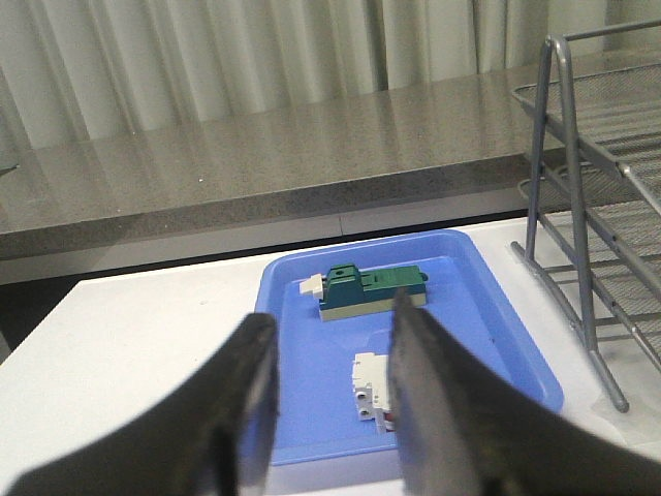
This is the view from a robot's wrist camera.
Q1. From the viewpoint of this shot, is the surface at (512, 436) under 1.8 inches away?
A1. no

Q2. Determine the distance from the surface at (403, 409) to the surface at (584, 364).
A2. 15.9 inches

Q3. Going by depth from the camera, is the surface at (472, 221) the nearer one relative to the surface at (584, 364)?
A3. no

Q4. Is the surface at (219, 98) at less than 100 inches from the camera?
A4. yes

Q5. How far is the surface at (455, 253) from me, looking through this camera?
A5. 24.5 inches

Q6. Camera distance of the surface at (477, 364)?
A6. 3.5 inches

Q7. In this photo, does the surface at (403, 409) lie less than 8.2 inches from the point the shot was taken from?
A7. yes

